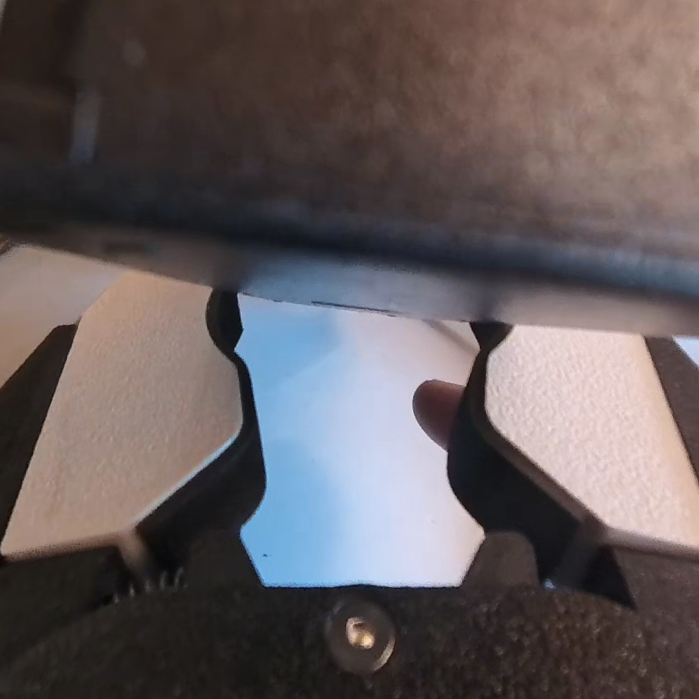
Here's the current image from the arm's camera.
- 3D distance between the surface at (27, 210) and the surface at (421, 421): 14.2 centimeters.
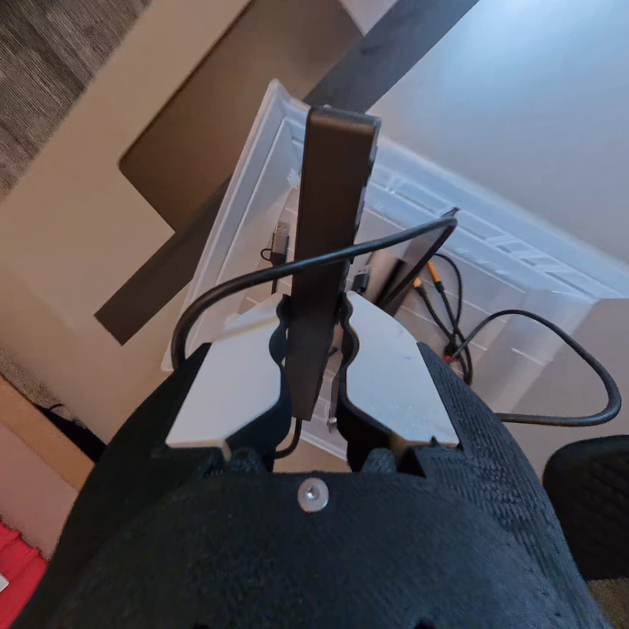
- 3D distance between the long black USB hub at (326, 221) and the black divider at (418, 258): 15.9 centimeters.
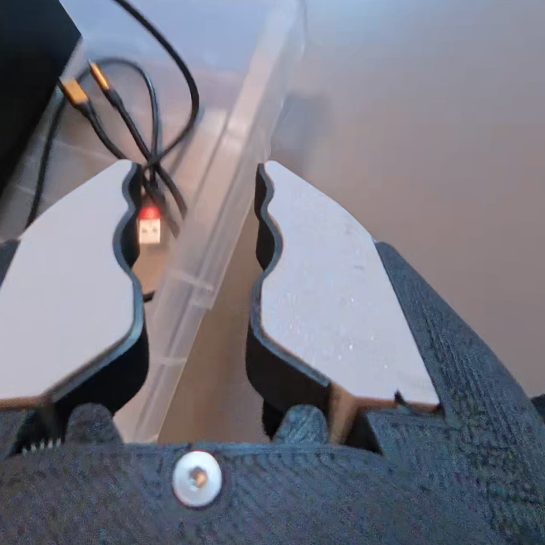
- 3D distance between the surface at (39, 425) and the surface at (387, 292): 6.6 centimeters.
